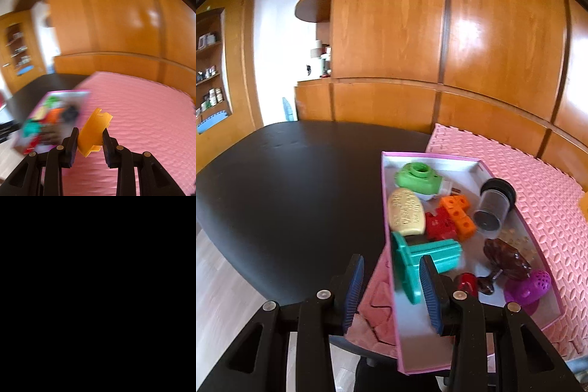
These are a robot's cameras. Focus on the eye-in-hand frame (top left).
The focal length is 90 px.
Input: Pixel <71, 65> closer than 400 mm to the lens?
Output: No.
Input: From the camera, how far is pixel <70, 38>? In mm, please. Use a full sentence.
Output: The estimated depth of pixel <70, 38> from the camera is 545 mm.
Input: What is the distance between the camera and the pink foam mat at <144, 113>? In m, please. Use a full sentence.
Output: In this image, the depth of the pink foam mat at <144, 113> is roughly 0.274 m.
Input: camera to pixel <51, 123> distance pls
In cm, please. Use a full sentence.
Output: Pixel <51, 123> is at a depth of 26.1 cm.
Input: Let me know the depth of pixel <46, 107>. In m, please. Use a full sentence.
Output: In this image, the depth of pixel <46, 107> is roughly 0.319 m.
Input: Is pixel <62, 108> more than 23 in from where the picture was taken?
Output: No.
